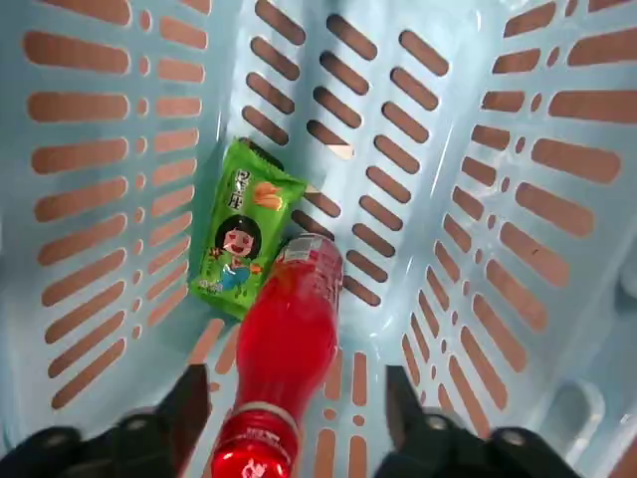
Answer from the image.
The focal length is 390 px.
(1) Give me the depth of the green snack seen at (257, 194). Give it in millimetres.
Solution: Around 256 mm.
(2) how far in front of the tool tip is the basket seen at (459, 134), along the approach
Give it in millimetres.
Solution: About 114 mm, forward only.
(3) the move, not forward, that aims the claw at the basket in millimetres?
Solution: Roughly 101 mm right and 113 mm up.
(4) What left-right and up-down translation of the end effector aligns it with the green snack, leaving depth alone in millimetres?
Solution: Shift it 33 mm left and 73 mm up.
